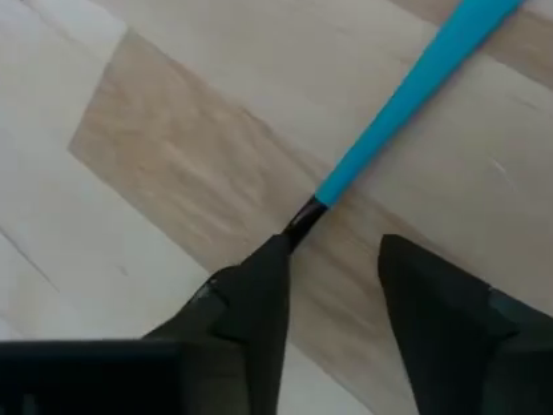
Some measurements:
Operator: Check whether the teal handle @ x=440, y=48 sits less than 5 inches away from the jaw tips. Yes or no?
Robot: yes
